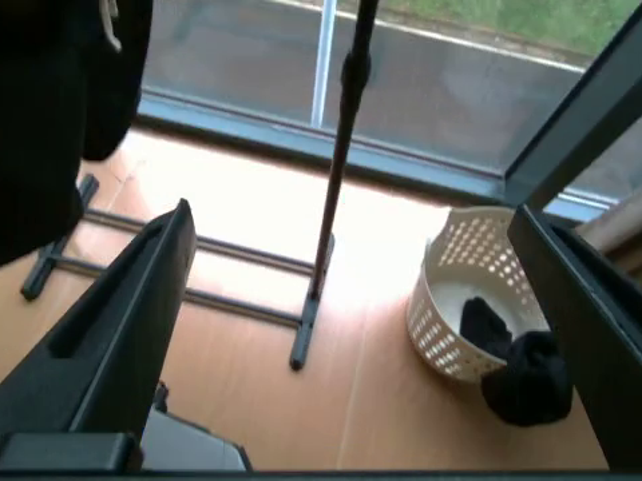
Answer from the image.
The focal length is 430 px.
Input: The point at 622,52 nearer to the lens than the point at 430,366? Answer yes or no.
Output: yes
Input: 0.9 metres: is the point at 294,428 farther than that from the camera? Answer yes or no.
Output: yes
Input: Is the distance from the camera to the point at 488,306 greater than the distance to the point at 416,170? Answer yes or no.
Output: no
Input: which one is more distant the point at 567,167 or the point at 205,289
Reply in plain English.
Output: The point at 205,289, it's more distant.
